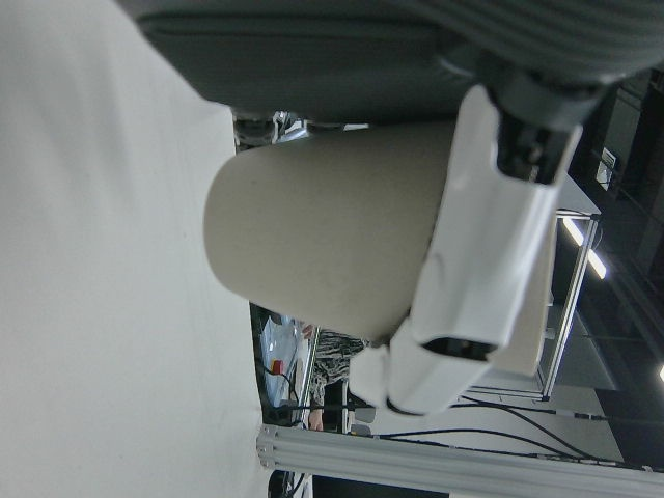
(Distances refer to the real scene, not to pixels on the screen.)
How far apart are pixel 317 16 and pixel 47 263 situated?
25.8 centimetres

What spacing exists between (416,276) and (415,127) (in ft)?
0.12

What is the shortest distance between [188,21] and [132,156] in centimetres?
29.9

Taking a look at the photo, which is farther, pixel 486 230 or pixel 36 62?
pixel 36 62

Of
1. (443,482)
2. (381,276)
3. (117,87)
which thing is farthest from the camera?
(443,482)

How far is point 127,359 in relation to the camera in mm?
354

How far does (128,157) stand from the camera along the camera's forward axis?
337mm

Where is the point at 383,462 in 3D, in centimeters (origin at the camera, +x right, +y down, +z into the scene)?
(7.2, 31.1, 69.2)

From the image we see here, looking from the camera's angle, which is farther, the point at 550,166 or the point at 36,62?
the point at 36,62

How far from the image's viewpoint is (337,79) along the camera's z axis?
0.08 m

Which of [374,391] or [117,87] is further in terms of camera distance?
[117,87]

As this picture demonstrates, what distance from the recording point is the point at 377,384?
12.2cm

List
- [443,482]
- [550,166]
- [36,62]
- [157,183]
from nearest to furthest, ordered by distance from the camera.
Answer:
[550,166] < [36,62] < [157,183] < [443,482]

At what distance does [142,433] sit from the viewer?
0.38 m

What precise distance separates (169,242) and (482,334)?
0.36 m

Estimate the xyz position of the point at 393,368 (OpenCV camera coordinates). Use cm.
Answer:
(1.4, 2.8, 11.1)

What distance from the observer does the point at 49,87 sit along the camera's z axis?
259 mm

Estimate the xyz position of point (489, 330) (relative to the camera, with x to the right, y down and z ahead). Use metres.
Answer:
(0.028, 0.015, 0.087)

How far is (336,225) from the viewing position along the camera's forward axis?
0.374ft

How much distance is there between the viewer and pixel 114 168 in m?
0.32

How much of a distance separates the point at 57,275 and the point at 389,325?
9.37 inches

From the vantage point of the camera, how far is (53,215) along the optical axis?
0.27 m

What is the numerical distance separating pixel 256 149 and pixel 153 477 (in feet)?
1.23
